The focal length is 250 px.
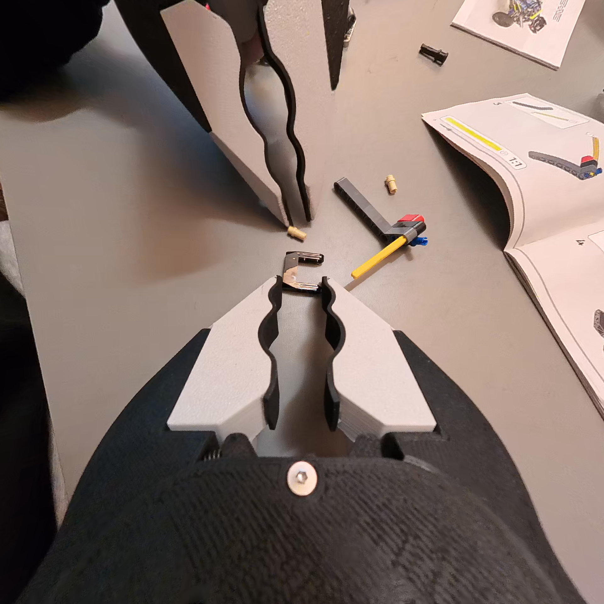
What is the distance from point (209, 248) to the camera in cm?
15.9

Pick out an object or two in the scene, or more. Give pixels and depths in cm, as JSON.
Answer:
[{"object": "black bracket", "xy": [291, 267], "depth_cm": 15.5}]

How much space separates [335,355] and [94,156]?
0.209m

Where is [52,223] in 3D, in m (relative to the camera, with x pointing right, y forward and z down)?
(-0.153, 0.155, -0.048)

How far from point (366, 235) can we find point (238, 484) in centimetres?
15.5

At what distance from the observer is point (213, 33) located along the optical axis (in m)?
0.105

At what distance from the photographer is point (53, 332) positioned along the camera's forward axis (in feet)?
0.453

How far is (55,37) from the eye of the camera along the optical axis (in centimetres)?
16.5

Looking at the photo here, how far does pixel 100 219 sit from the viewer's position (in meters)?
0.159

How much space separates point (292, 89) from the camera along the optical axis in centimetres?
11.9

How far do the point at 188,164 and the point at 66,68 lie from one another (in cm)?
12.7

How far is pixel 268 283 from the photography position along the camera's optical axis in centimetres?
12.3

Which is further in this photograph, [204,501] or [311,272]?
[311,272]

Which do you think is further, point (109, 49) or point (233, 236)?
point (109, 49)

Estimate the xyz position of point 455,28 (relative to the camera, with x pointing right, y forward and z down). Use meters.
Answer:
(0.142, 0.235, -0.254)

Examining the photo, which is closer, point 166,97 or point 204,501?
point 204,501

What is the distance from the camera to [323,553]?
4.1cm

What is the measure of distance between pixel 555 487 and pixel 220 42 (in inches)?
10.57
